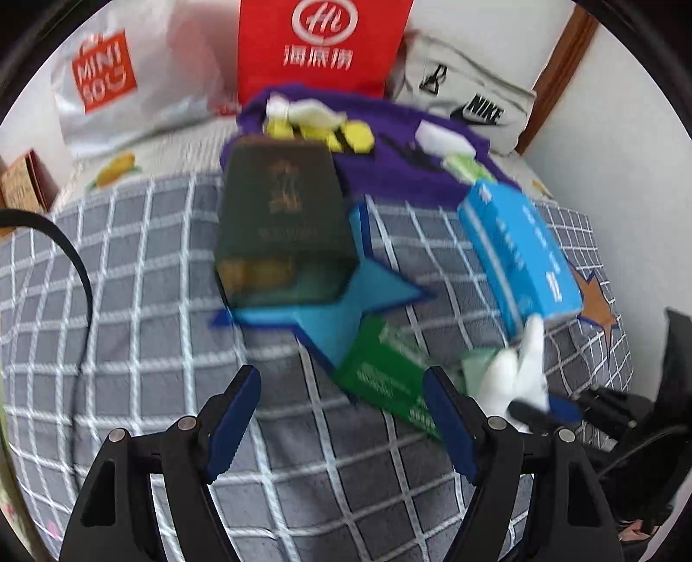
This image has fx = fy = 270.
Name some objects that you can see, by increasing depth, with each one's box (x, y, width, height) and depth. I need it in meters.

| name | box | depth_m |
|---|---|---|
| dark green box | [215, 137, 143, 170] | 0.133 |
| green box | [332, 316, 133, 122] | 0.168 |
| blue box | [458, 180, 125, 159] | 0.183 |
| white plastic packaging | [266, 93, 80, 37] | 0.214 |
| purple cloth | [237, 85, 282, 124] | 0.223 |
| yellow black plush toy | [265, 119, 110, 35] | 0.241 |
| white plastic packaging | [415, 121, 61, 38] | 0.298 |

